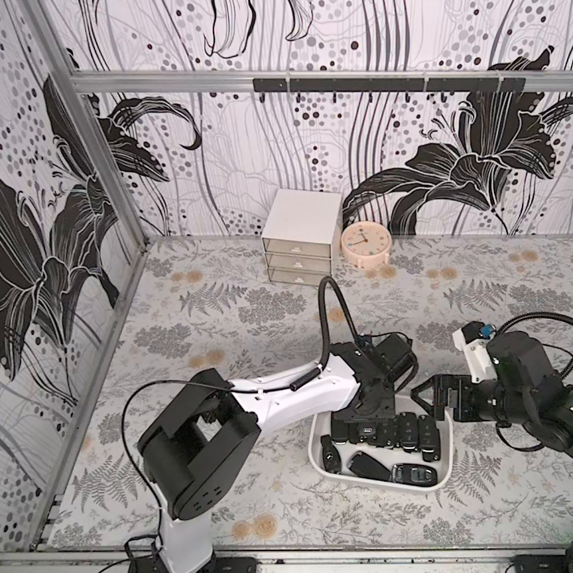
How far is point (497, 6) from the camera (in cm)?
85.3
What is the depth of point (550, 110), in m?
1.018
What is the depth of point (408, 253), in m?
1.206
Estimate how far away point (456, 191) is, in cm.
117.0
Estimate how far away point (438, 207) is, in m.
1.206
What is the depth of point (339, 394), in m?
0.606
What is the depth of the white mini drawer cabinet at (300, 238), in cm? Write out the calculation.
True size ≈ 22.8 cm
Endpoints: (293, 286), (308, 190)
Size in the image = √((308 − 293)² + (286 − 190)²) = 97 px
Focal length ≈ 480 px
Depth = focal length × true size / size in the image = 480 × 22.8 / 97 = 112.8 cm
